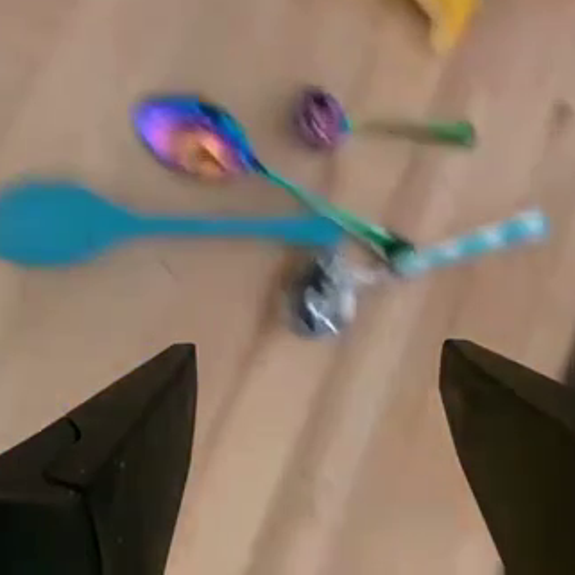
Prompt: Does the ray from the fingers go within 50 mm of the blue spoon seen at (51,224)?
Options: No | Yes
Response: No

